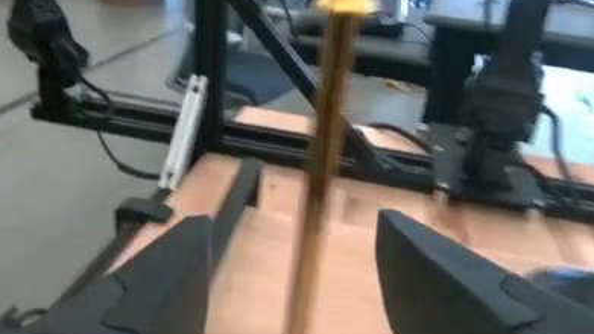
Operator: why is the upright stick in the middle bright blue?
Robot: It isn't blue, the upright stick is golden-brown.
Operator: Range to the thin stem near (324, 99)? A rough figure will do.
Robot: 105 mm.
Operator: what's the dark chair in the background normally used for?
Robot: sitting on
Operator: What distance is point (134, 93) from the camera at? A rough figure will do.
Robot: 2943 mm, roughly.
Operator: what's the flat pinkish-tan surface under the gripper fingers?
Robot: a wooden tabletop
